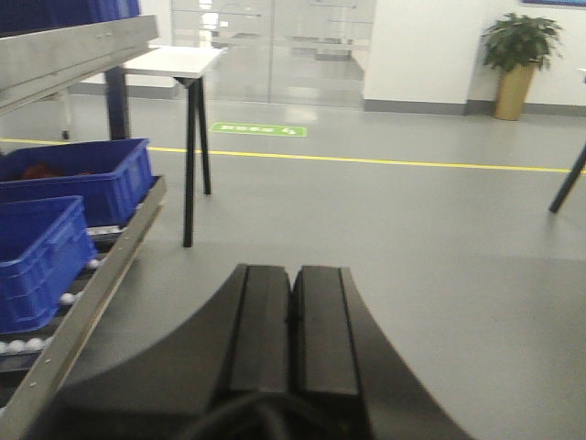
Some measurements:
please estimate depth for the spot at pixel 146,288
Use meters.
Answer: 1.64m
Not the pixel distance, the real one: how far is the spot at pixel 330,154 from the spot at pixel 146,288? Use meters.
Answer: 1.83m
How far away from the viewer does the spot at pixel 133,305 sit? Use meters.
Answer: 1.54m
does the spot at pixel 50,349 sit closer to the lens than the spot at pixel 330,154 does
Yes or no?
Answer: yes
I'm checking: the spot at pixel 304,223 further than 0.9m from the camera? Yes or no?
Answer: yes
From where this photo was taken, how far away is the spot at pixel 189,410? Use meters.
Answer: 0.07m
